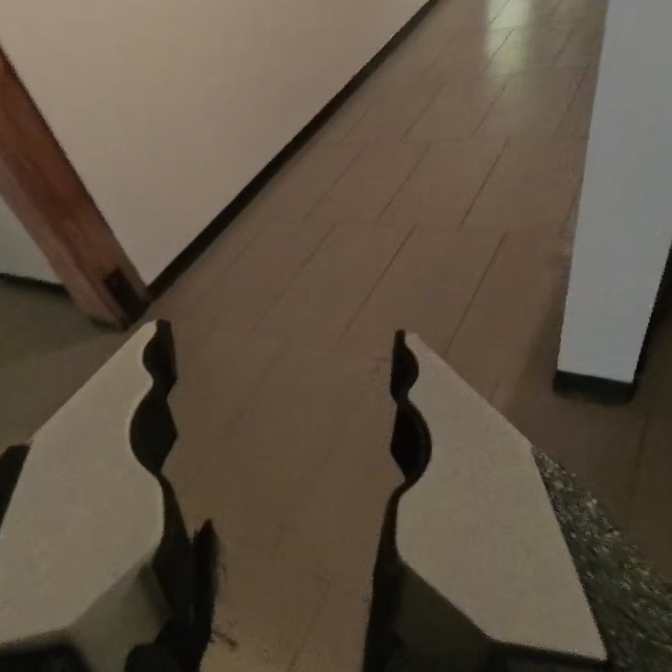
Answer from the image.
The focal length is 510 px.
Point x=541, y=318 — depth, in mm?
Somewhere near 1434 mm.

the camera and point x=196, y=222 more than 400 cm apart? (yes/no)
no

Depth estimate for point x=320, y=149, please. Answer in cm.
About 254.7 cm.

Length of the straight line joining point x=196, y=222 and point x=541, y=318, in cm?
About 134.2 cm.

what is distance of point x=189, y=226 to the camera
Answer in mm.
Its depth is about 2027 mm.

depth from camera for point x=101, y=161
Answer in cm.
163.9 cm from the camera.

